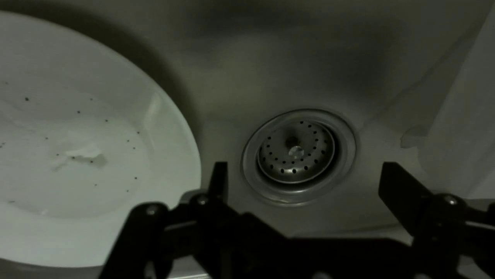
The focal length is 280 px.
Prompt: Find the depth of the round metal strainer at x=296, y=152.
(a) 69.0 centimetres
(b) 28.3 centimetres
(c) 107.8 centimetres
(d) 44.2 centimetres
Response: b

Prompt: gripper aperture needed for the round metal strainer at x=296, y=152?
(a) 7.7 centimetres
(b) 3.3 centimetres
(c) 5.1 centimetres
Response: a

